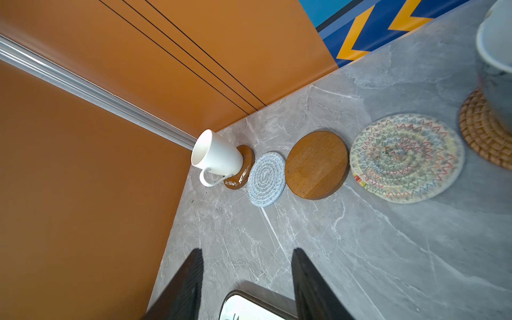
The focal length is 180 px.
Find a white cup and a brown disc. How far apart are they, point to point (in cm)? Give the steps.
White cup: at (216, 157), depth ≈ 37.1 cm
Brown disc: at (317, 161), depth ≈ 28.6 cm
Offset in the image plane ≈ 17.8 cm
Depth offset = 37.1 − 28.6 = 8.5 cm
Straight-line distance = √(offset in the image plane² + depth offset²) = √(17.8² + 8.5²) = 19.7 cm
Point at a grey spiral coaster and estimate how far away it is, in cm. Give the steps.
Location: (267, 182)
Edge pixels: (266, 153), (267, 206)
Apparent span = √((267 − 266)² + (206 − 153)²) = 53 px
Actual span ≈ 10.6 cm
Depth = focal length × actual span ÷ apparent span = 180 × 10.6 ÷ 53 = 36.0 cm
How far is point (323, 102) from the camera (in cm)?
33.9
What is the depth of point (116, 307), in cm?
52.1
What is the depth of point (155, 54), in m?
0.427
